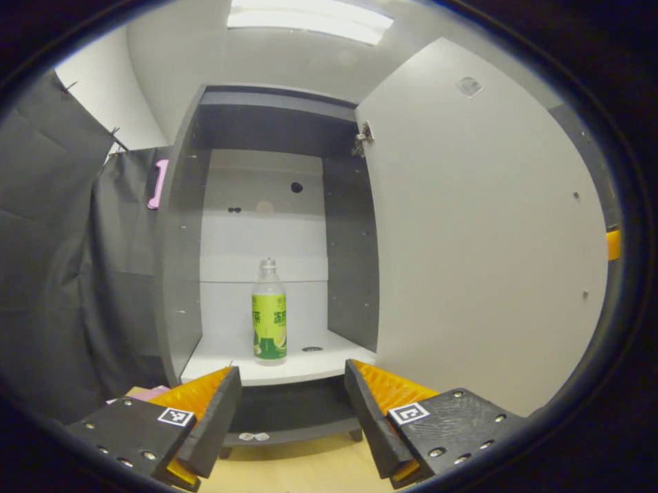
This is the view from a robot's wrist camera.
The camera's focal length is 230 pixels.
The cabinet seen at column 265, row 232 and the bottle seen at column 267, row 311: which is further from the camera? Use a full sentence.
Out of the cabinet seen at column 265, row 232 and the bottle seen at column 267, row 311, the one further from the camera is the cabinet.
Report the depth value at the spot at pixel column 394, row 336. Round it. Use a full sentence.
In camera coordinates, the spot at pixel column 394, row 336 has a depth of 35 centimetres.
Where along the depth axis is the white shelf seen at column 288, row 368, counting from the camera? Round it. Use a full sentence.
Relative to the camera, the white shelf seen at column 288, row 368 sits at a depth of 34 centimetres.
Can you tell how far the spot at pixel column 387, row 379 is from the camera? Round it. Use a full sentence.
Looking through the camera, the spot at pixel column 387, row 379 is about 11 centimetres away.
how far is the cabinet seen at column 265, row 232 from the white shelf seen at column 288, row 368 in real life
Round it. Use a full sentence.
Going straight from the white shelf seen at column 288, row 368 to the cabinet seen at column 265, row 232 covers 42 centimetres.
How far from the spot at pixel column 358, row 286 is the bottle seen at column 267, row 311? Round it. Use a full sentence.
The distance from the bottle seen at column 267, row 311 to the spot at pixel column 358, row 286 is 23 centimetres.
